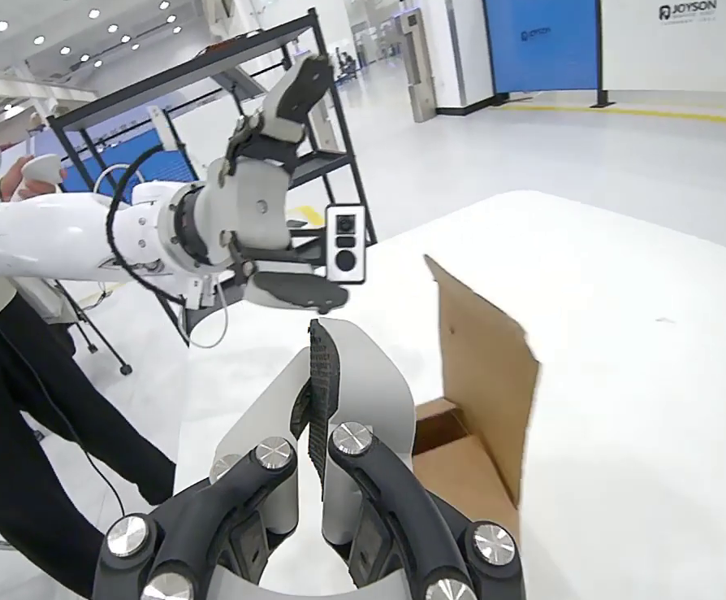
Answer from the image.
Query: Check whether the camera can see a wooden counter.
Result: No
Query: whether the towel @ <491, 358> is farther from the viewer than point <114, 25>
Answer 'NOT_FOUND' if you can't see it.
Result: NOT_FOUND
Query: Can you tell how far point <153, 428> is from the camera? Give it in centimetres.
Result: 143.8 centimeters
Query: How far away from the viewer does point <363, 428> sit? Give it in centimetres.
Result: 8.6 centimeters
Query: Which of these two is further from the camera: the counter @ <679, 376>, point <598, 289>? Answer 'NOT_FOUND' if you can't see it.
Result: Point <598, 289>
